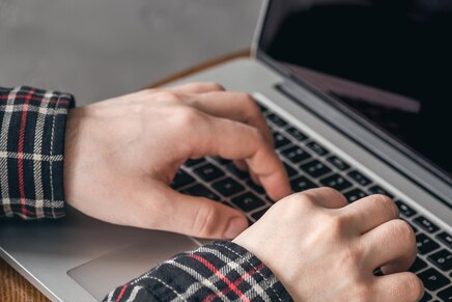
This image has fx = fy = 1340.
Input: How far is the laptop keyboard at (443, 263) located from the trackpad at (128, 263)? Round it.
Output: 17 cm
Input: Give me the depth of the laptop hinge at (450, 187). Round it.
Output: 80 cm
